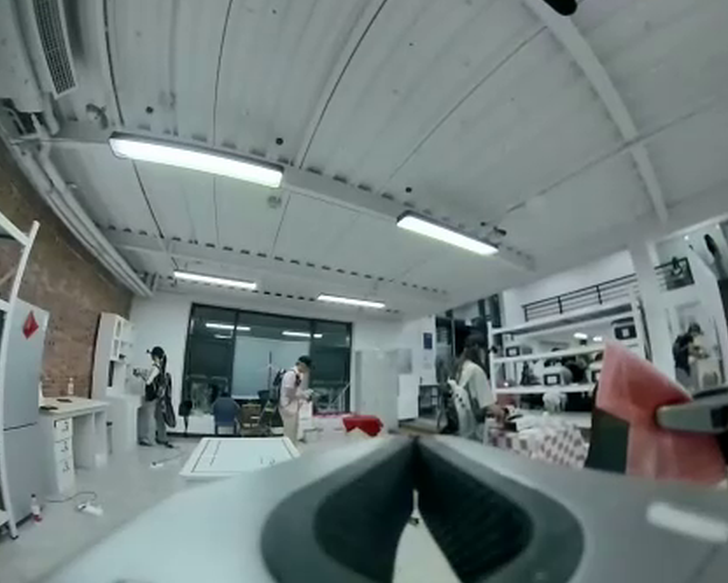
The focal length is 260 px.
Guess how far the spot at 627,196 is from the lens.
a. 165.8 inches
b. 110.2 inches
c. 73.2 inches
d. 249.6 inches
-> c
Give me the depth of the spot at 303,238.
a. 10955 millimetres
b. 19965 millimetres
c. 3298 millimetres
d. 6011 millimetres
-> c
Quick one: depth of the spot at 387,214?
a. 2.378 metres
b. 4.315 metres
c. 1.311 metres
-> a
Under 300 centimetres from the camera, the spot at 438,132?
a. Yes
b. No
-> a
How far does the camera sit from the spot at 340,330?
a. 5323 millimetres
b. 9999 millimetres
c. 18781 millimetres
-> a
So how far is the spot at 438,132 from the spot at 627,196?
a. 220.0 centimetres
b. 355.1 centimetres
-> a
